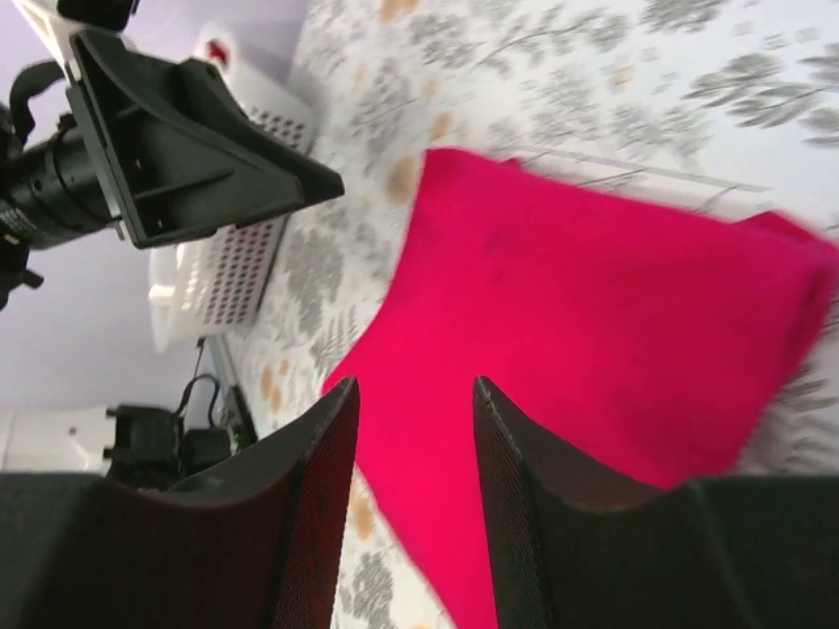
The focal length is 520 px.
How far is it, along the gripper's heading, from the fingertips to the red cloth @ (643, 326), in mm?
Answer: Roughly 44 millimeters.
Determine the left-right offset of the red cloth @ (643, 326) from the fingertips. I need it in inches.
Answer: My estimate is 3.4 inches right.
